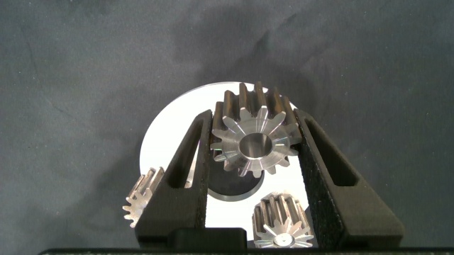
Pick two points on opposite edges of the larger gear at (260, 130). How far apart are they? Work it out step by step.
True span ≈ 3.8 cm
Edges: (213, 126), (300, 134)
Span in the image = √((300 − 213)² + (134 − 126)²) = 87 px
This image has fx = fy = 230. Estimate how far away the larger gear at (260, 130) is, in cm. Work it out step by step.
Depth = focal length × true span / span in the image = 230 × 3.8 / 87 = 10.0 cm
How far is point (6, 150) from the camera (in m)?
0.176
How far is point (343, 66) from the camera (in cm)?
15.0
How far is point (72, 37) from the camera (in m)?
0.146
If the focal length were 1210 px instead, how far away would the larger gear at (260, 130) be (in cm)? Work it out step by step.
Depth = focal length × true span / span in the image = 1210 × 3.8 / 87 = 52.9 cm
